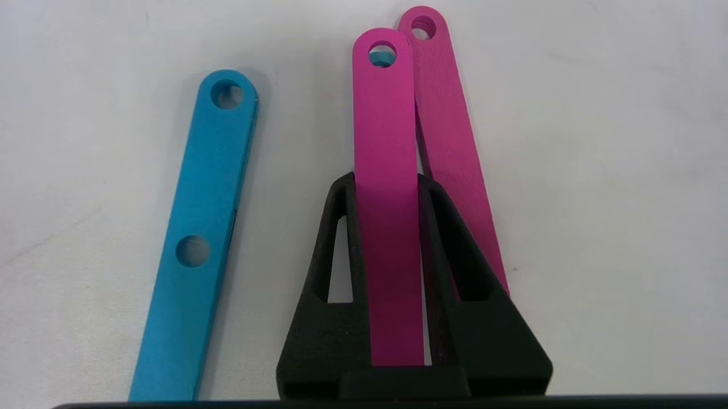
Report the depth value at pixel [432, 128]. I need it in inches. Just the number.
5
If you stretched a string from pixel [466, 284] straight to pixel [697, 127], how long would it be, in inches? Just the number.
5
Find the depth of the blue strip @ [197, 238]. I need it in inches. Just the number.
5
